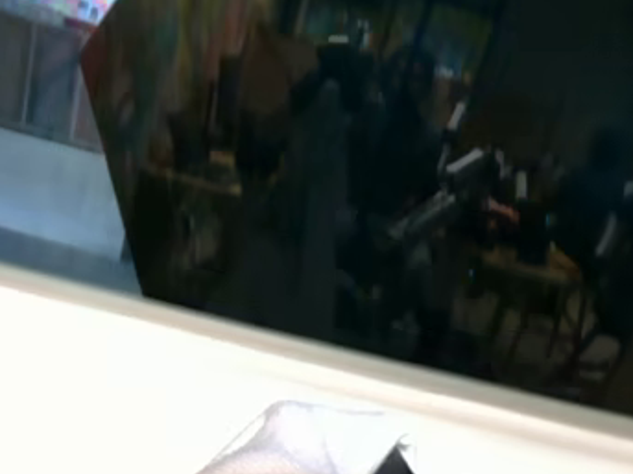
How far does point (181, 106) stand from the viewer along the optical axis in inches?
21.36

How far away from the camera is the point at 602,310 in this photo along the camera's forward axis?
23.62 inches

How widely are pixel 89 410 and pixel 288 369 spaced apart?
0.20 meters

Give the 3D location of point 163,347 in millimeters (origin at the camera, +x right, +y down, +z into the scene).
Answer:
(-144, 105, 572)

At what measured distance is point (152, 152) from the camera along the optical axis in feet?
1.83

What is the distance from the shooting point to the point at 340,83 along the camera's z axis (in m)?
0.53

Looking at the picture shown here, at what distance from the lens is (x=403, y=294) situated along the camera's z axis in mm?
595

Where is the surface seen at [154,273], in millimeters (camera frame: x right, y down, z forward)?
(-157, 36, 593)

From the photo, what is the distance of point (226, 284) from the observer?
59.5 cm

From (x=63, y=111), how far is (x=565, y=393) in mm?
575

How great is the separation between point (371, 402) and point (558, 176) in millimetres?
283

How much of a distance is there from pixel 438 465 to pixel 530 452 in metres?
0.10

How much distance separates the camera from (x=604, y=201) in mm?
564

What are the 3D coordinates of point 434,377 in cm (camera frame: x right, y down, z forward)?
(12.3, 14.5, 61.3)

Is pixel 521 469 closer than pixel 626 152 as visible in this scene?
No

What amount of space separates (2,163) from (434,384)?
46.4 cm

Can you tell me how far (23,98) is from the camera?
544 mm

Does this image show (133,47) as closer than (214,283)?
Yes

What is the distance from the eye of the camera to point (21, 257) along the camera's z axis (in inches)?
23.24

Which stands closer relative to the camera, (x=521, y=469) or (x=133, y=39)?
(x=133, y=39)

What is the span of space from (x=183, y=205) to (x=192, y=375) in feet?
0.53
